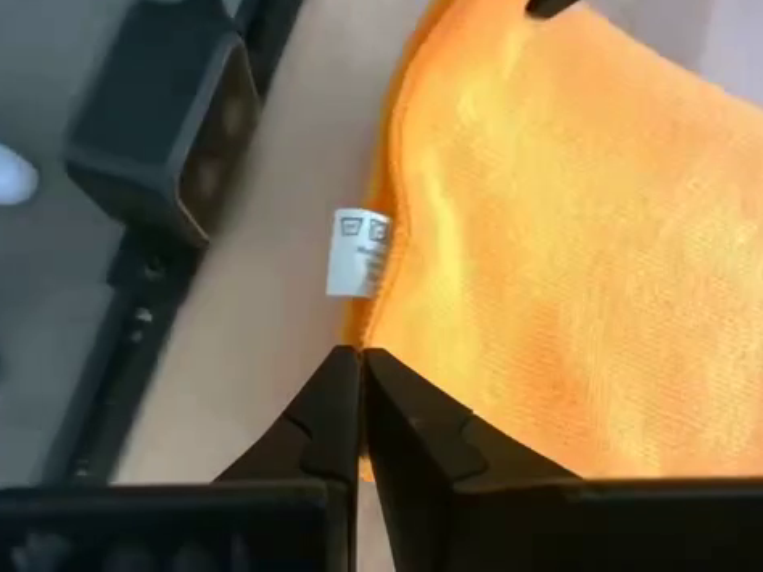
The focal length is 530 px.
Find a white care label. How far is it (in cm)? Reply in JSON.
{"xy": [358, 252], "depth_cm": 11.5}
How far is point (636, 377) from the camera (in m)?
0.157
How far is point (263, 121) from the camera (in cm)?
16.9
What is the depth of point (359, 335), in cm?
11.9
